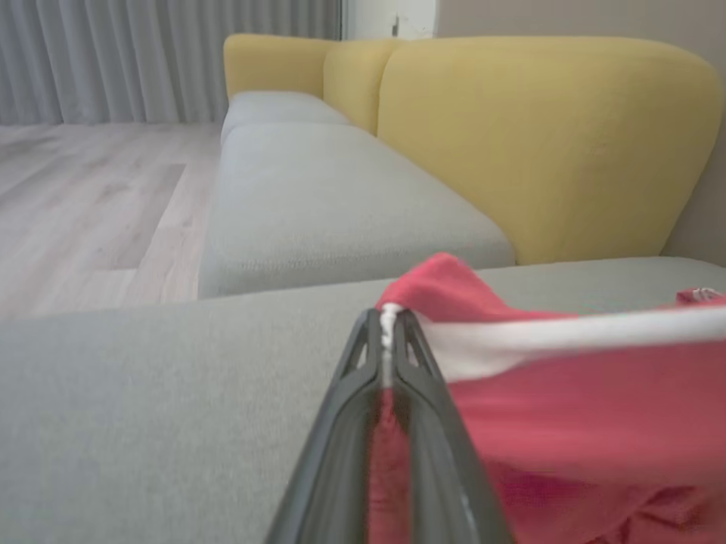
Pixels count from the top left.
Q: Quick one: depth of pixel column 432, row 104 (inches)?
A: around 42.1 in
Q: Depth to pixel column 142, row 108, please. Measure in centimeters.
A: around 320.1 cm
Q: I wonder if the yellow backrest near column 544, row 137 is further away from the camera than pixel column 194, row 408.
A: yes
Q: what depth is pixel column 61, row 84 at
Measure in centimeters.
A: around 297.9 cm
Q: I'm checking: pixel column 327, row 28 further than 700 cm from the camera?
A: no
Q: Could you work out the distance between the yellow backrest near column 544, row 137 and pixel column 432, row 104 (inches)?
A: around 19.4 in
